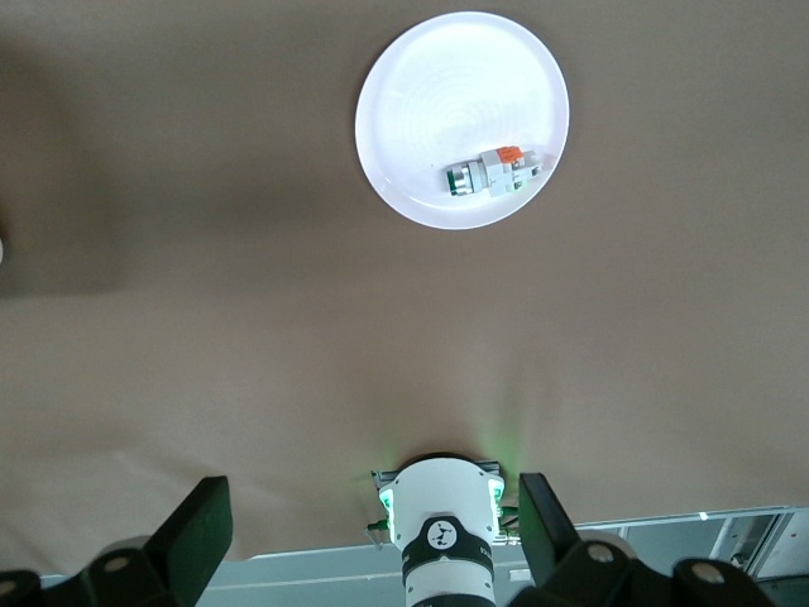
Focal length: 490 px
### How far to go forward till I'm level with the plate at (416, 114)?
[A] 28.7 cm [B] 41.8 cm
[A]

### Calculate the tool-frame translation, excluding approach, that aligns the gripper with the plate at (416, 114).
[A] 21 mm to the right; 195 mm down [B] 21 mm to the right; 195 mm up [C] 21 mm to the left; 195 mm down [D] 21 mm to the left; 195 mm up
[B]

